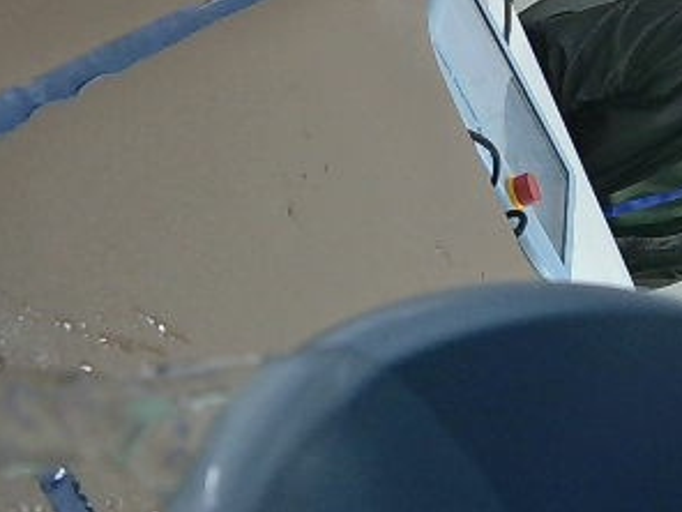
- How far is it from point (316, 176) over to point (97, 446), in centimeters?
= 18.4
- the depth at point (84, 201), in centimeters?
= 30.3
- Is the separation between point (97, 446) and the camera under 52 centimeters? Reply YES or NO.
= YES
